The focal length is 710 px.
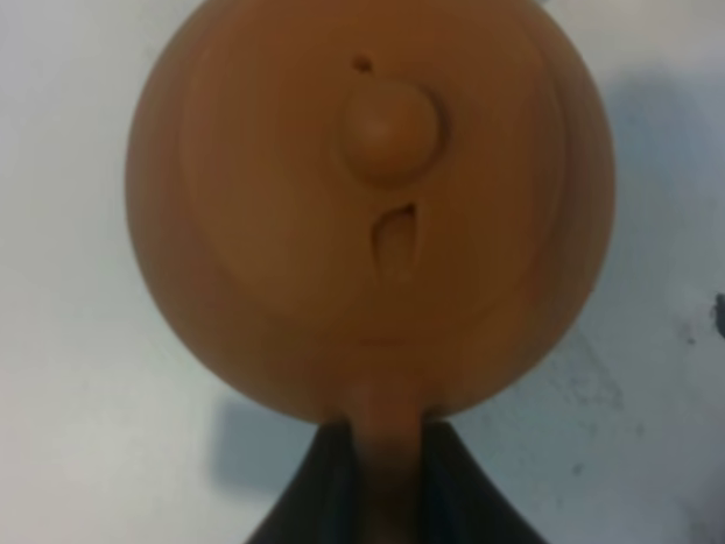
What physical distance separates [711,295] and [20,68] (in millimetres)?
186

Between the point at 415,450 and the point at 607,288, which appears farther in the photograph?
the point at 607,288

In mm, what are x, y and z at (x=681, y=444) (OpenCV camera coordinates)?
(81, 44, 182)

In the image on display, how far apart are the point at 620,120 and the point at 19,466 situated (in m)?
0.176

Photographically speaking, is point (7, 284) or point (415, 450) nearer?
point (415, 450)

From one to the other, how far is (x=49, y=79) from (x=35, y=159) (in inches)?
0.81

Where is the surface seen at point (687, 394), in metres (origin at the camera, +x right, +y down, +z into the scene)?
(0.082, 0.031, 0.182)

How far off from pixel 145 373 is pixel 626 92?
0.468 ft

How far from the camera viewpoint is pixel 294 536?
8.3cm

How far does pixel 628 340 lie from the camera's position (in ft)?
0.600

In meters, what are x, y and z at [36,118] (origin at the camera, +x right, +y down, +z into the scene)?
(-0.083, -0.039, 0.183)

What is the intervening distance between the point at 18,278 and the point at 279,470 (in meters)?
0.082

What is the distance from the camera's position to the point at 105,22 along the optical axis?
18.4cm

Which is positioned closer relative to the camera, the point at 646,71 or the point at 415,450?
the point at 415,450

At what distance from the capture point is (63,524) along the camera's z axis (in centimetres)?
17.9

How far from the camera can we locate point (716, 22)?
186 millimetres

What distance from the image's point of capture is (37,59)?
18.4 centimetres

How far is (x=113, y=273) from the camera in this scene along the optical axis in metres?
0.182

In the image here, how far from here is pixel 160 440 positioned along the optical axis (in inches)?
7.08

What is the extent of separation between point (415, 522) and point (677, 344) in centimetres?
10.8

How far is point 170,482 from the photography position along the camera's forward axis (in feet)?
0.589
